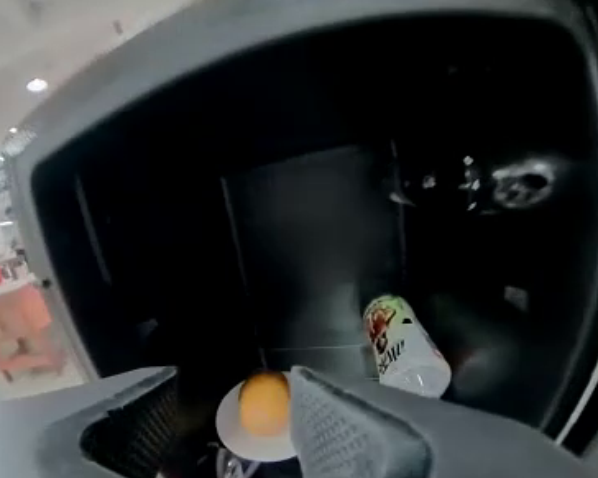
> Quick one: depth of the can at (408,344)?
(1) 17.1 cm
(2) 31.7 cm
(3) 58.7 cm
(2)
> Which is farther away in this picture, the surface at (59,293) or the surface at (312,214)?
(1) the surface at (59,293)
(2) the surface at (312,214)
(2)
> Identify whichever of the surface at (424,337) and the surface at (332,349) lies farther from the camera.
(1) the surface at (424,337)
(2) the surface at (332,349)
(2)
> How far from the surface at (368,194) is the can at (408,344)?
(1) 8.2 cm
(2) 16.5 cm
(3) 11.7 cm
(4) 23.3 cm
(4)
> Looking at this photo, is the surface at (23,168) or the surface at (368,194) farther from where the picture was taken?
(1) the surface at (368,194)
(2) the surface at (23,168)
(1)
